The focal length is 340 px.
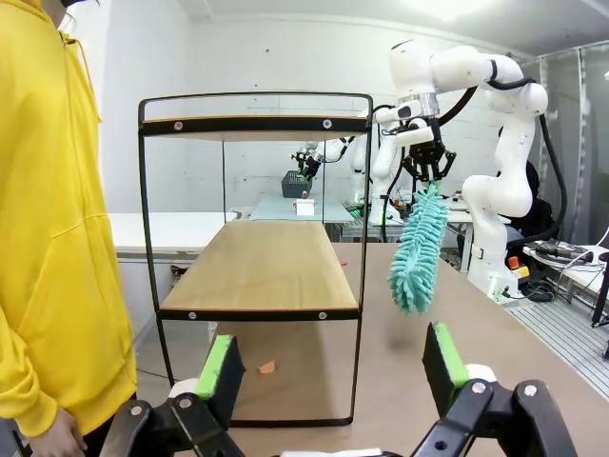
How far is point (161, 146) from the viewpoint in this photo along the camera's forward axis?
259.5cm

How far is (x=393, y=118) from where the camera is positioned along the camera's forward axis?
64.7 cm

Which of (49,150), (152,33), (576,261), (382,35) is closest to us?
(49,150)

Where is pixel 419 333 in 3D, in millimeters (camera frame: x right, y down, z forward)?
(191, 156, 578)

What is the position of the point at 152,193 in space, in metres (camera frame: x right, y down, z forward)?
(-1.241, -0.409, 2.468)

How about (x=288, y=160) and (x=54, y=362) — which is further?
(x=288, y=160)

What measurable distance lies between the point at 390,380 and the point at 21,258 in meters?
0.508

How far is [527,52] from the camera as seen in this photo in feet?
10.425

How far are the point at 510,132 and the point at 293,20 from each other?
3225 mm

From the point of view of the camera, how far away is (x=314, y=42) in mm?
3253

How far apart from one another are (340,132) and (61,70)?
1.290 ft

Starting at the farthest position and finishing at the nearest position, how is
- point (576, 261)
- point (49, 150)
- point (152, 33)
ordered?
point (152, 33) > point (576, 261) > point (49, 150)

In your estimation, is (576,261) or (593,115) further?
(593,115)

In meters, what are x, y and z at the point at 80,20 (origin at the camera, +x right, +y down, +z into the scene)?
(-1.132, -1.103, 1.139)

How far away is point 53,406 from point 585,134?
373.2cm

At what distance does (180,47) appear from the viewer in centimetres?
276.5

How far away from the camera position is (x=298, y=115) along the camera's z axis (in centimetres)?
27.8

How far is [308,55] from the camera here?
3284mm

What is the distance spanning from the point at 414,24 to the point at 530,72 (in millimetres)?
1415

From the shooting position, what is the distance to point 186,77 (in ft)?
10.318

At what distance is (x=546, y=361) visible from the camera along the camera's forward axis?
0.463m

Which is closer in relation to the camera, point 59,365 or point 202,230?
point 59,365

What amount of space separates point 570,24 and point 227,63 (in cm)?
350.7
